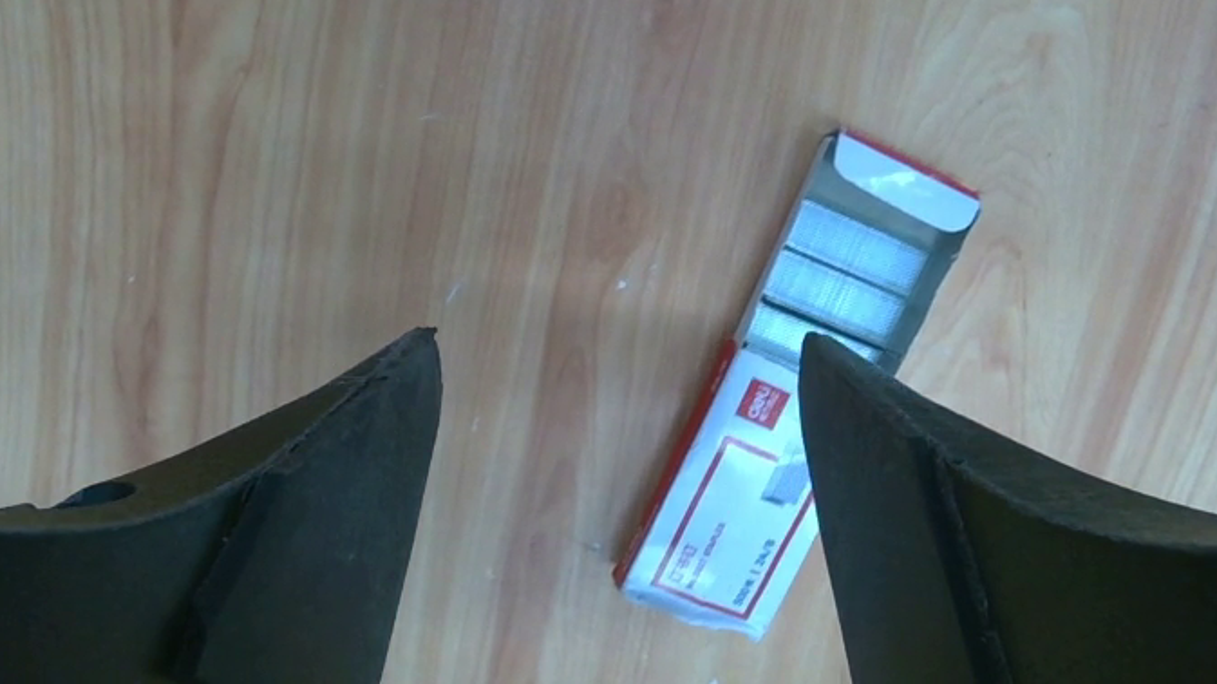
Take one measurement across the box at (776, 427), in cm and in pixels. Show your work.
Physical span ≈ 12.2 cm
Edge pixels: (681, 619), (909, 160)
Span in pixels = √((909 − 681)² + (619 − 160)²) = 513 px
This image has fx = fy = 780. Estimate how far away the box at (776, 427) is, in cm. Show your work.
Distance = focal length × physical span ÷ span in pixels = 780 × 12.2 ÷ 513 = 18.5 cm
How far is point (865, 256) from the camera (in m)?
0.182
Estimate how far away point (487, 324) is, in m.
0.188
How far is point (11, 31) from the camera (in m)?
0.170
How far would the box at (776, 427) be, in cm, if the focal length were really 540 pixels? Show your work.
Distance = focal length × physical span ÷ span in pixels = 540 × 12.2 ÷ 513 = 12.8 cm
